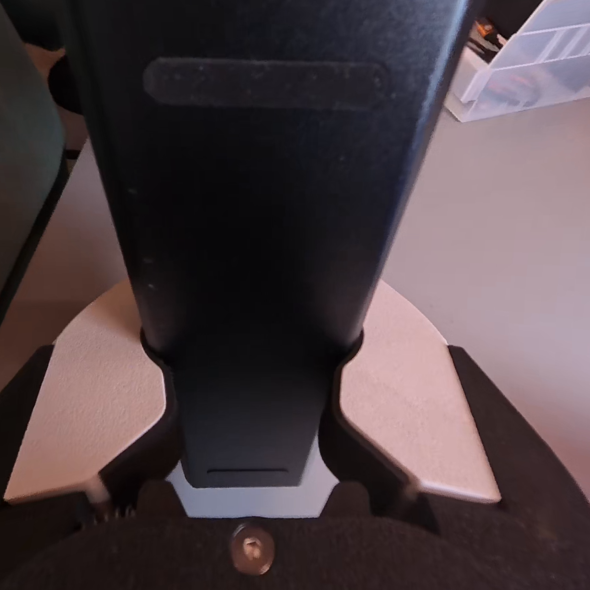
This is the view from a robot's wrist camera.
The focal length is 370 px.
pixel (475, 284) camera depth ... 26cm
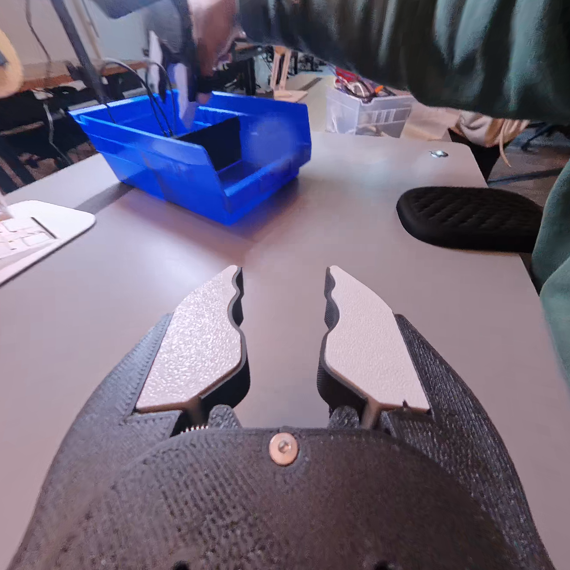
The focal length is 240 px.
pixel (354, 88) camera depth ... 60cm
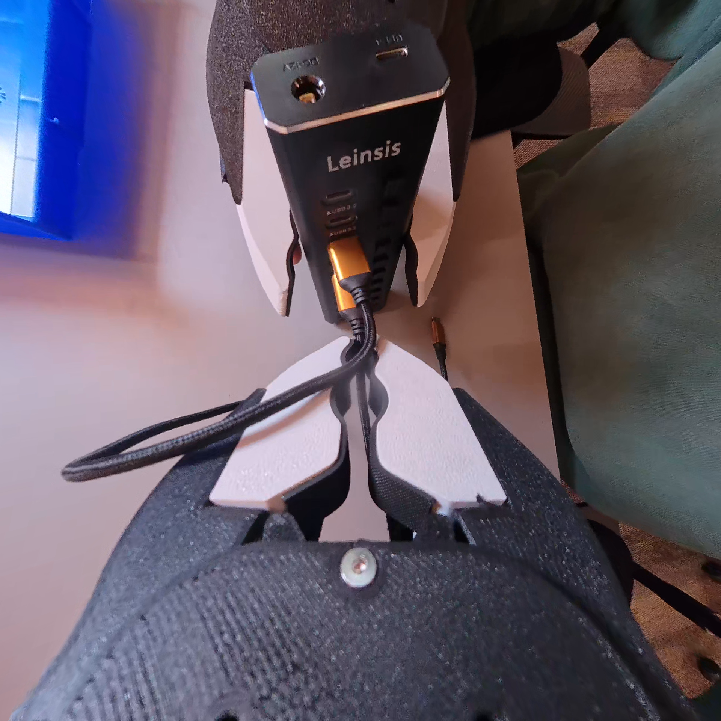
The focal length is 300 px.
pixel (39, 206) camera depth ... 17cm
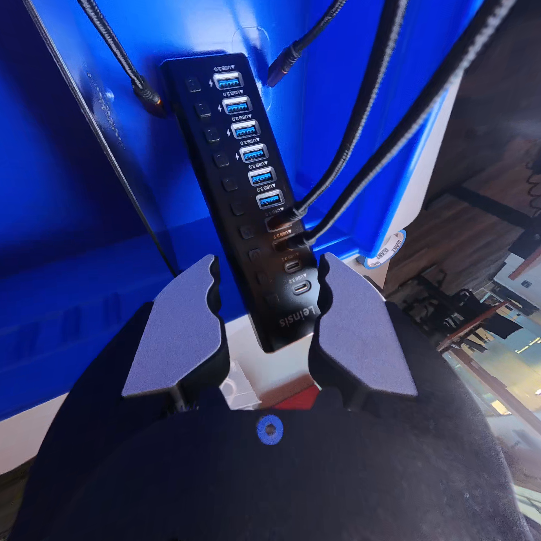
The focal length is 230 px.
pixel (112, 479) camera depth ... 4cm
